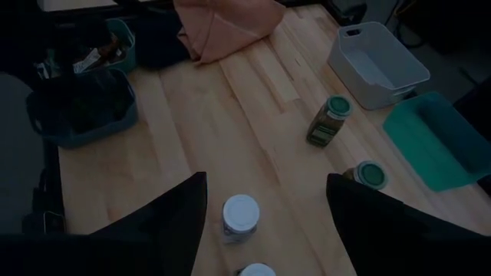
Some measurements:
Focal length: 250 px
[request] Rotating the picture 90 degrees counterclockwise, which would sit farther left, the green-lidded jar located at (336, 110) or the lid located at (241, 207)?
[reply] the green-lidded jar
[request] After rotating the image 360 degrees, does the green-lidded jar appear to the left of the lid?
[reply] no
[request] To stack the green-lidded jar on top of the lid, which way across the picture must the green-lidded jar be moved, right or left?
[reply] left
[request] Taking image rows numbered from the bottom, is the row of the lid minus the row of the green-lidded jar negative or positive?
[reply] negative
